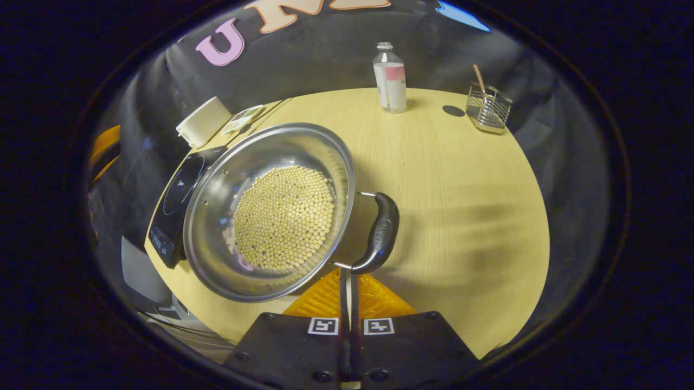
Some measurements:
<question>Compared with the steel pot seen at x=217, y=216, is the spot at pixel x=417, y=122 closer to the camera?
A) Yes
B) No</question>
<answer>B)</answer>
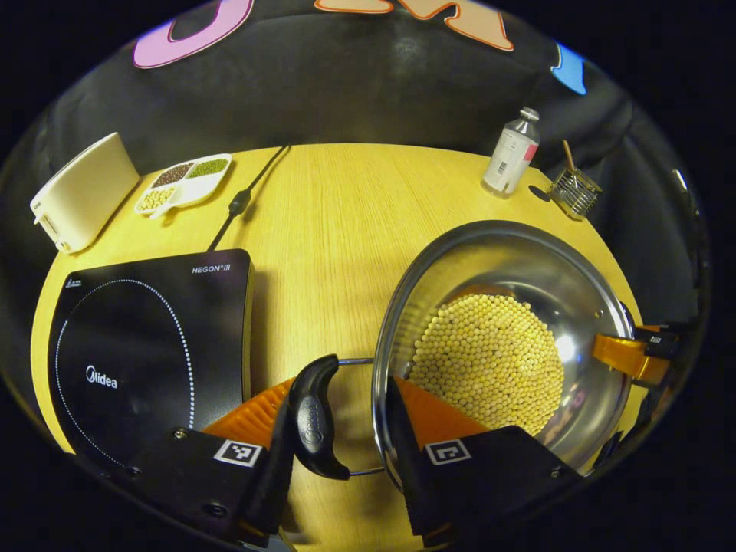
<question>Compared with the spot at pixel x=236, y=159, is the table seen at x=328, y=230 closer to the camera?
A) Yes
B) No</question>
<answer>A)</answer>
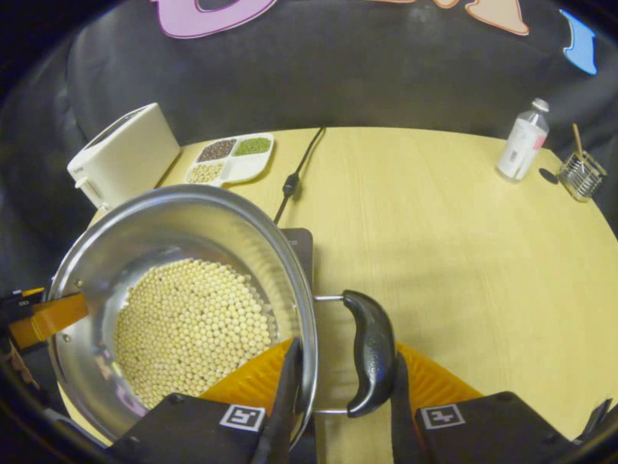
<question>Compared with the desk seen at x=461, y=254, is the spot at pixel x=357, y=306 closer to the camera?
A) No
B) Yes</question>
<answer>B)</answer>
